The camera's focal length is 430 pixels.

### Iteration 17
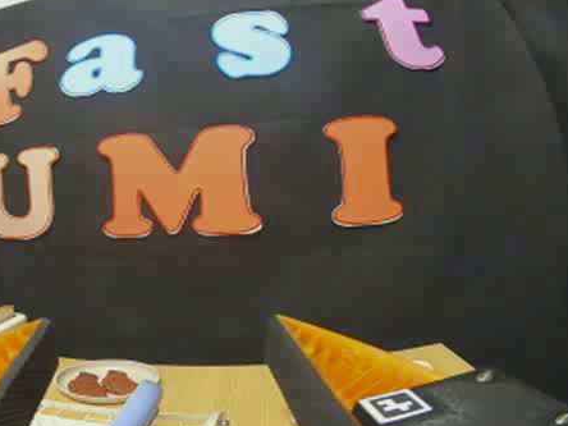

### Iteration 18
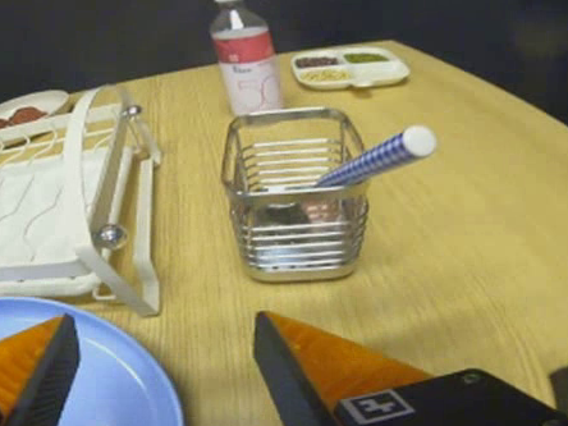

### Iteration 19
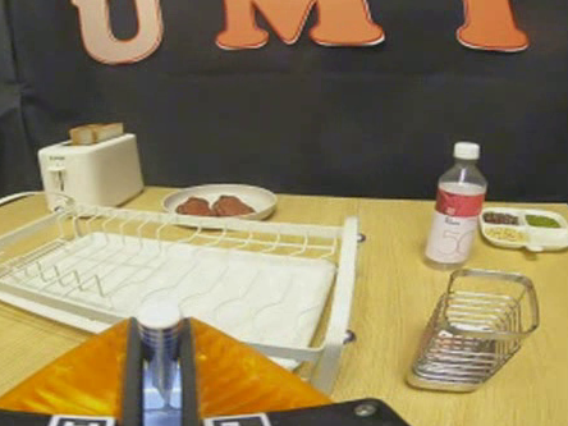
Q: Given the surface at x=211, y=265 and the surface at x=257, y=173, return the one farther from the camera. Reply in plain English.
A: In this photo, of the surface at x=211, y=265 and the surface at x=257, y=173, the more distant one is the surface at x=257, y=173.
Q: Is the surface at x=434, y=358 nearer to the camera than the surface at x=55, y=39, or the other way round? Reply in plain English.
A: In this photo, of the surface at x=55, y=39 and the surface at x=434, y=358, the one closer to the camera is the surface at x=434, y=358.
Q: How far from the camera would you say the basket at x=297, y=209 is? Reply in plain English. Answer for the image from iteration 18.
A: The distance between the lens and the basket at x=297, y=209 is 21.3 cm.
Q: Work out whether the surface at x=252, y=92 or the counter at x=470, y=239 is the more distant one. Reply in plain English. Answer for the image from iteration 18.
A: When the surface at x=252, y=92 and the counter at x=470, y=239 are compared by camera distance, the farther is the surface at x=252, y=92.
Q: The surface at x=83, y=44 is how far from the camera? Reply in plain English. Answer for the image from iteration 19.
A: The depth at the surface at x=83, y=44 is 84.7 cm.
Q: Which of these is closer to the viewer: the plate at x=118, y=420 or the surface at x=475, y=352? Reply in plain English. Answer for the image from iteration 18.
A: Of the plate at x=118, y=420 and the surface at x=475, y=352, the shallower in depth is the plate at x=118, y=420.
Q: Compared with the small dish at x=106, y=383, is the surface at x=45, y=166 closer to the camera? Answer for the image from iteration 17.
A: No
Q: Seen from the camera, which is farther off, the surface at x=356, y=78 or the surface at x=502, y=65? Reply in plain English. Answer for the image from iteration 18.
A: For the surface at x=356, y=78 versus the surface at x=502, y=65, the deeper object is the surface at x=502, y=65.
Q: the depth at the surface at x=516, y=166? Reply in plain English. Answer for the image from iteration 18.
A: Measured from the camera, the surface at x=516, y=166 is 34.2 cm away.
